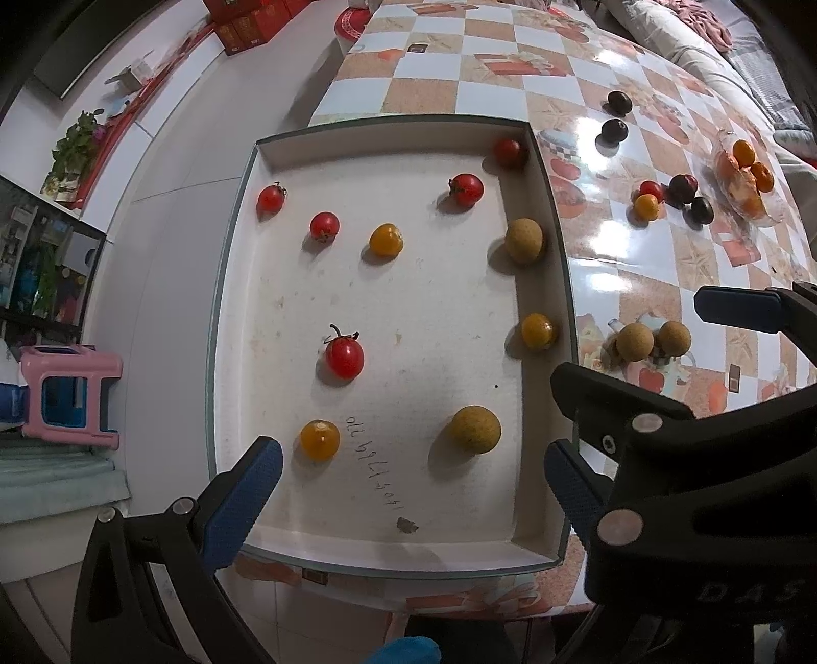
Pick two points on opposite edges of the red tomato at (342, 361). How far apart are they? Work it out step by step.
Actual span ≈ 2.3 cm
Edge pixels: (339, 376), (349, 335)
Apparent span = √((349 - 339)² + (376 - 335)²) = 42 px
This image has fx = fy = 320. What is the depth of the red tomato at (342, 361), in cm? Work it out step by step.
Depth = focal length · actual span / apparent span = 320 · 2.3 / 42 = 17.5 cm
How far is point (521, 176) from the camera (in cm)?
19.8
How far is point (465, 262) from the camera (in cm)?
19.1
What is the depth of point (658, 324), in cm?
18.0
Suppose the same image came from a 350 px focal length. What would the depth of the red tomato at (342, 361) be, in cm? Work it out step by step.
Depth = focal length · actual span / apparent span = 350 · 2.3 / 42 = 19.2 cm
